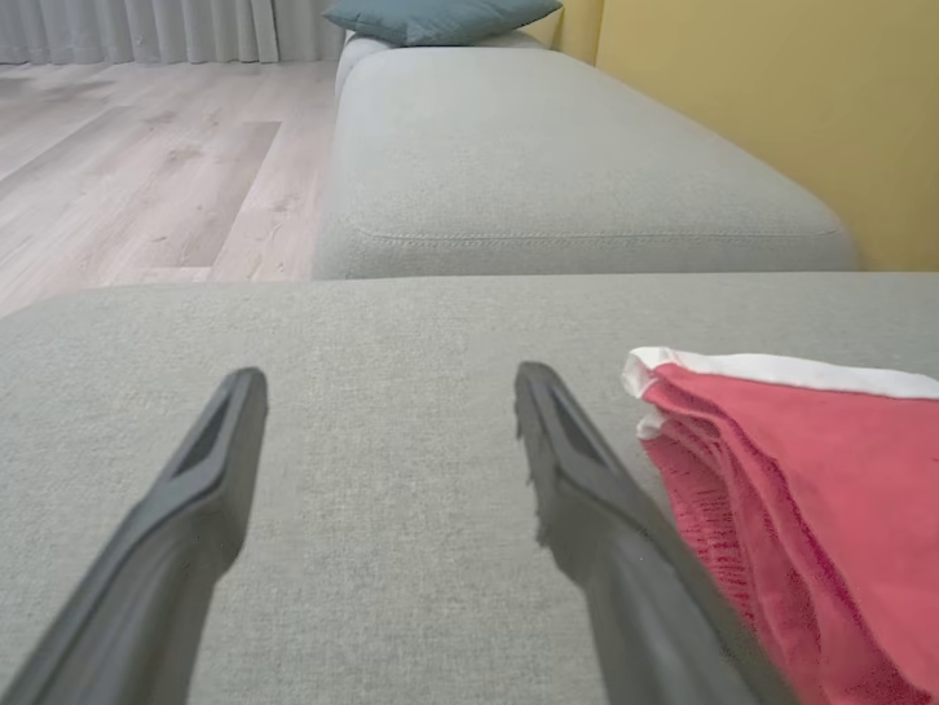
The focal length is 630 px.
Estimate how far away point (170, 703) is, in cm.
6.6
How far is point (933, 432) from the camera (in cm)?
22.5
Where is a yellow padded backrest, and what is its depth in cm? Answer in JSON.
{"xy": [930, 26], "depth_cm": 59.2}
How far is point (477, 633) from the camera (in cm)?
21.3
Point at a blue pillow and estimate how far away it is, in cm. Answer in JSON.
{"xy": [453, 9], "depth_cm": 156.3}
